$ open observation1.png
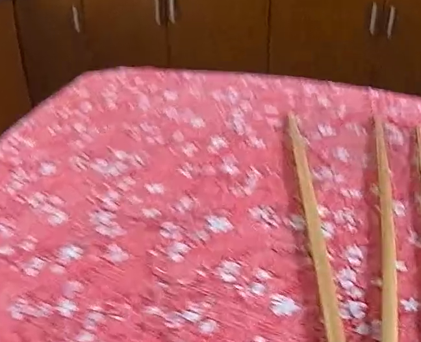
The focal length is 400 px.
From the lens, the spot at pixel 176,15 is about 1414 millimetres away.
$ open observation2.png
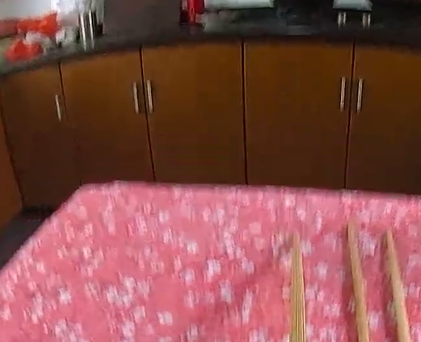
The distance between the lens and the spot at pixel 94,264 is 333 millimetres.
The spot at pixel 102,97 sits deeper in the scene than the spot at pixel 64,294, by 1256 millimetres.
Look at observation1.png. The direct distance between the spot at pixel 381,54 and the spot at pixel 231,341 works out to 1335 millimetres.
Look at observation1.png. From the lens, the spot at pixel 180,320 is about 160 millimetres away.
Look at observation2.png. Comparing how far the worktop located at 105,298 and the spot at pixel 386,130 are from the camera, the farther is the spot at pixel 386,130.
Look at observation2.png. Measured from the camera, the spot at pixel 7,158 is 1763 millimetres away.
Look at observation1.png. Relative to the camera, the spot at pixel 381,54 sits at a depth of 1261 millimetres.
